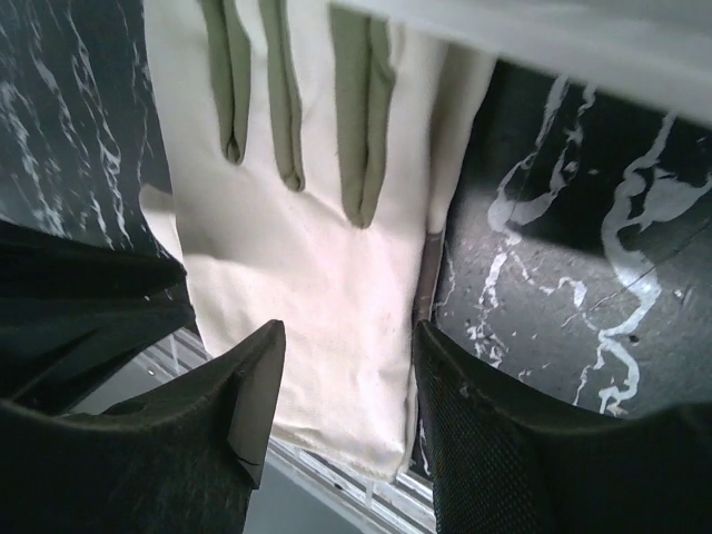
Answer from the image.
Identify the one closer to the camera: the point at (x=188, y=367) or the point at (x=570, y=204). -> The point at (x=570, y=204)
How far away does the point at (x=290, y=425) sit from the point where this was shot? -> Approx. 0.270 m
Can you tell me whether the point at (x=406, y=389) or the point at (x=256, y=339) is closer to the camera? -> The point at (x=256, y=339)
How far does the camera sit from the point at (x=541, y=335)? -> Approx. 0.181 m
